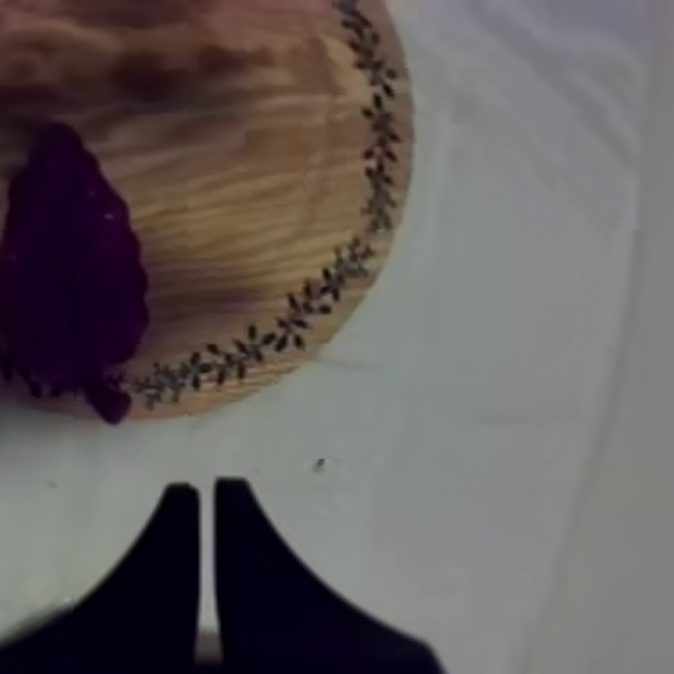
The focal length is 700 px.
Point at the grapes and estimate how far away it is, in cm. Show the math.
Location: (67, 266)
Endpoints: (62, 388), (86, 149)
Size in the image = sqrt((86 - 62)^2 + (388 - 149)^2) = 240 px
Actual size ≈ 10.1 cm
Depth = focal length * actual size / size in the image = 700 * 10.1 / 240 = 29.5 cm
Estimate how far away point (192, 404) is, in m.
0.33
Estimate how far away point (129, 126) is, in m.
0.31
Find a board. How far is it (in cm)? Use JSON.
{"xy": [242, 160], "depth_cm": 33.4}
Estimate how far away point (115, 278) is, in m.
0.28
